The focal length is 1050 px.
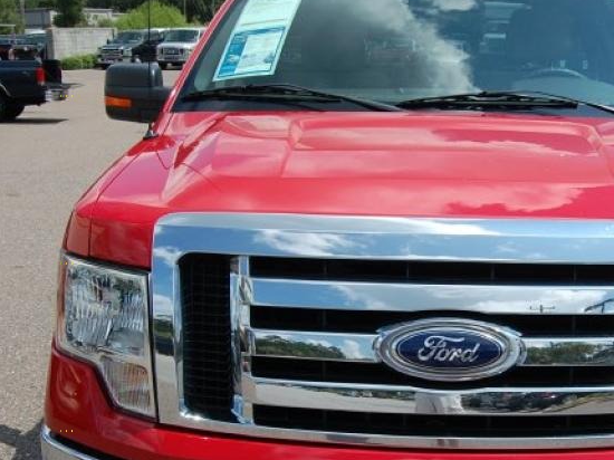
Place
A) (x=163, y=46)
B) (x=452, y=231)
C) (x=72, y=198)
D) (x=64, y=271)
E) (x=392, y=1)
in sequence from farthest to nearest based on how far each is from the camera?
(x=163, y=46) > (x=72, y=198) > (x=392, y=1) > (x=64, y=271) > (x=452, y=231)

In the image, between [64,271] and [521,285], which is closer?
[521,285]

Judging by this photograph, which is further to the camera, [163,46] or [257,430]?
[163,46]

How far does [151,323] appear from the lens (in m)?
2.45

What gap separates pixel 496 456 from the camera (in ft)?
7.61

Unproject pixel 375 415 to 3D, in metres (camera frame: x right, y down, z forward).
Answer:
(0.16, 0.42, 2.37)

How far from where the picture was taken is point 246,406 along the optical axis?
241cm

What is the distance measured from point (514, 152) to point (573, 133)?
38cm

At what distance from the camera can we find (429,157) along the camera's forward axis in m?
2.67

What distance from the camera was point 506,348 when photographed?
2282 millimetres

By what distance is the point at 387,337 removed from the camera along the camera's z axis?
2.30 meters

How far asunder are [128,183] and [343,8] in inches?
59.6

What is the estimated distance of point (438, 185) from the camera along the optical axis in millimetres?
2447

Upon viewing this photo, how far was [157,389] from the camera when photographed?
96.7 inches

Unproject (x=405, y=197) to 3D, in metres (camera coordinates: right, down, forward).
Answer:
(0.22, -0.08, 2.39)

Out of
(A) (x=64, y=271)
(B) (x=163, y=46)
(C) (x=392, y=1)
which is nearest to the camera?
(A) (x=64, y=271)

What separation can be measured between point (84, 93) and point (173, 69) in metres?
10.7

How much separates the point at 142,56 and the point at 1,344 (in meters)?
40.5

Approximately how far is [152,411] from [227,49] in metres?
1.82

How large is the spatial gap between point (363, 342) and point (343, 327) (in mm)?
61

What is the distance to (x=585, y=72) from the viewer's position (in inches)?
145

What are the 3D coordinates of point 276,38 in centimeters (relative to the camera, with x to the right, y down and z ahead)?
(-11, -69, 388)
